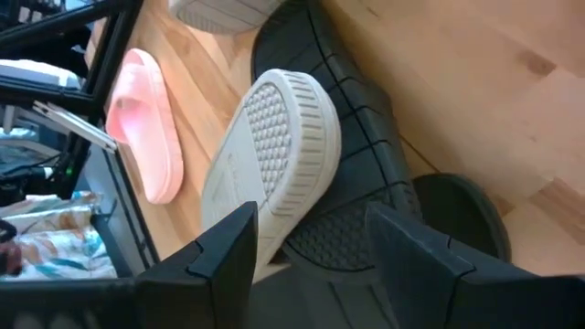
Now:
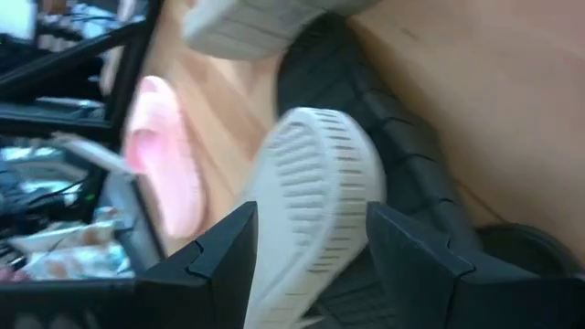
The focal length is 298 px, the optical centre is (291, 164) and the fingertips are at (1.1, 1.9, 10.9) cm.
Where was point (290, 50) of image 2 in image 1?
[267, 23]
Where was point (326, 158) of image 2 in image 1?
[292, 114]
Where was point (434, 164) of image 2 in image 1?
[380, 116]
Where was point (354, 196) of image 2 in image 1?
[314, 148]
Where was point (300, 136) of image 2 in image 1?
[270, 95]
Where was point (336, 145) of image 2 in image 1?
[301, 103]
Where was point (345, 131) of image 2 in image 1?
[309, 91]
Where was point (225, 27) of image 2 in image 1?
[210, 0]
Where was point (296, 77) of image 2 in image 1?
[271, 46]
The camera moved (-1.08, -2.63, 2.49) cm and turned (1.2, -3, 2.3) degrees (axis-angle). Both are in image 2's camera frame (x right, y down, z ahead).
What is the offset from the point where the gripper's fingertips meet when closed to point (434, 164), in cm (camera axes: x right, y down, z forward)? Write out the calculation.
Same point in image 1: (380, 116)
Lens distortion: small
With the camera's turn undone = (380, 116) rotated by (-1.2, 3, -2.3) degrees = (395, 118)
Parallax in y = 118 - 164 = -46 px
Pixels from centre = 118 - 164 = -46 px
Depth = (focal length × move down - pixels from centre × move ahead) / parallax = (298 × (-2.63) - (-46) × 2.49) / (-46) = (-783.74 - (-114.54)) / (-46) = -669.2 / (-46) = 14.5 cm
Right of the camera = (x - centre x) × depth / focal length = (434 - 291) × 14.5 / 298 = 7.0 cm
Down from the camera = (y - centre y) × depth / focal length = (164 - 164) × 14.5 / 298 = 0.0 cm
From the fingertips = (right, down, depth) - fingertips = (7.0, 0.0, 14.5) - (1.1, 1.9, 10.9) = (5.9, -1.9, 3.6) cm
Between the fingers? no
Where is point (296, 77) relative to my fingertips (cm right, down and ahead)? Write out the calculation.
Same point in image 1: (271, 46)
Lens distortion: small
With the camera's turn undone = (271, 46) rotated by (-1.2, 3, -2.3) degrees = (282, 54)
Parallax in y = 54 - 77 = -23 px
Pixels from centre = 54 - 164 = -110 px
Depth = (focal length × move down - pixels from centre × move ahead) / parallax = (298 × (-2.63) - (-110) × 2.49) / (-23) = (-783.74 - (-273.9)) / (-23) = -509.84 / (-23) = 22.2 cm
Right of the camera = (x - centre x) × depth / focal length = (296 - 291) × 22.2 / 298 = 0.4 cm
Down from the camera = (y - centre y) × depth / focal length = (77 - 164) × 22.2 / 298 = -6.5 cm
From the fingertips = (right, down, depth) - fingertips = (0.4, -6.5, 22.2) - (1.1, 1.9, 10.9) = (-0.7, -8.4, 11.3) cm
Between the fingers? no
